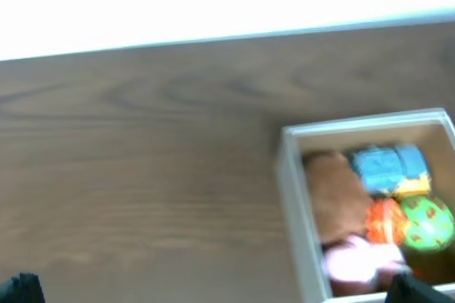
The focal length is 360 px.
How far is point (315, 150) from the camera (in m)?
0.452
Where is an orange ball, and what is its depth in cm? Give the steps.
Pixel: (386, 220)
Edges: (386, 199), (386, 243)
Apparent size = 243 - 199 = 44 px
Real size ≈ 4.8 cm
Distance from the camera = focal length × real size / apparent size = 360 × 4.8 / 44 = 39.3 cm
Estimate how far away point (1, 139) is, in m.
0.542
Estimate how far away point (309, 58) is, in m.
0.586
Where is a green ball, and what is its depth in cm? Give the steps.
Pixel: (431, 233)
Edges: (427, 196), (430, 251)
Apparent size = √((430 - 427)² + (251 - 196)²) = 55 px
Real size ≈ 6.2 cm
Distance from the camera = focal length × real size / apparent size = 360 × 6.2 / 55 = 40.6 cm
